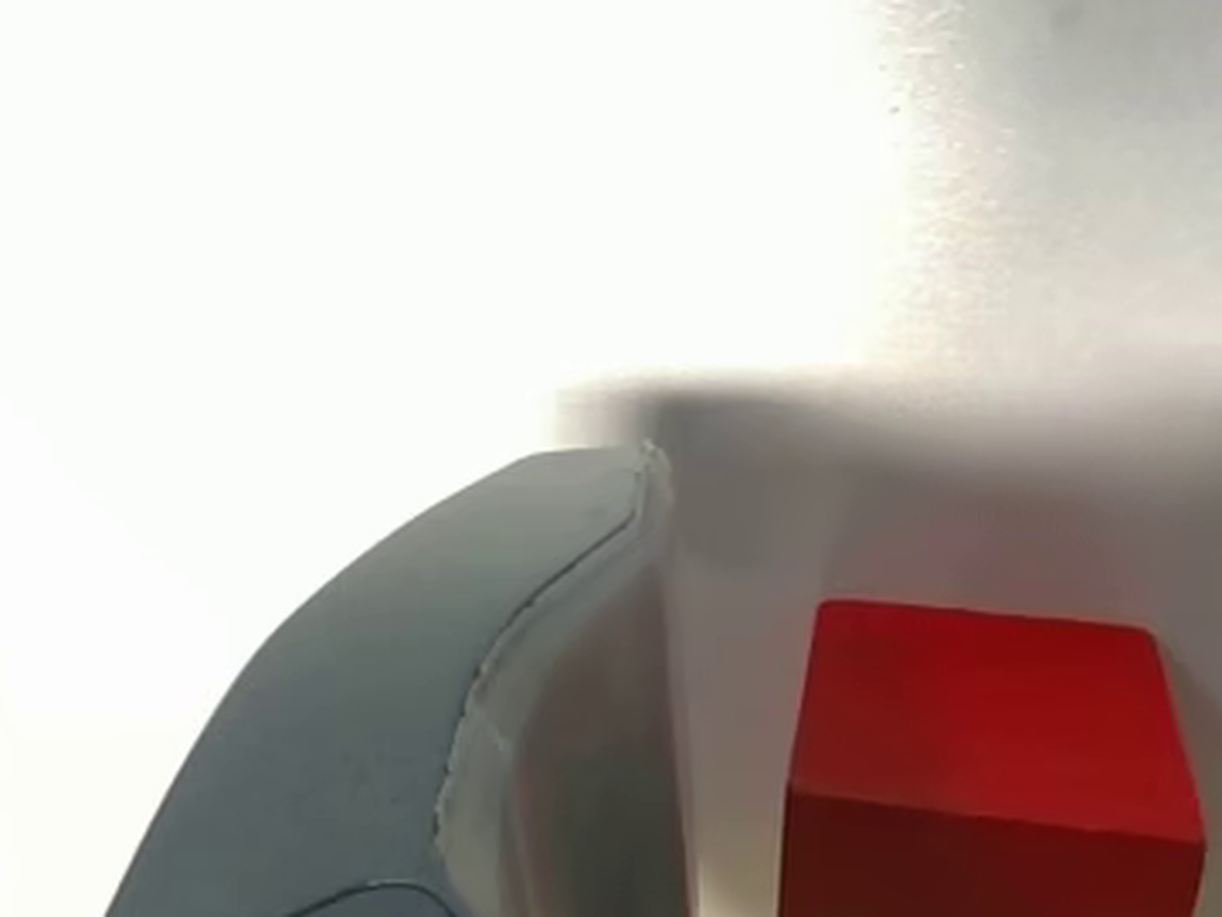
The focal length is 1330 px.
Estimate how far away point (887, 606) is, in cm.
16.0
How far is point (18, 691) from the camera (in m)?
0.198
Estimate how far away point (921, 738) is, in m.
0.132
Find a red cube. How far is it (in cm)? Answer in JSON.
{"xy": [989, 816], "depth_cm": 12.1}
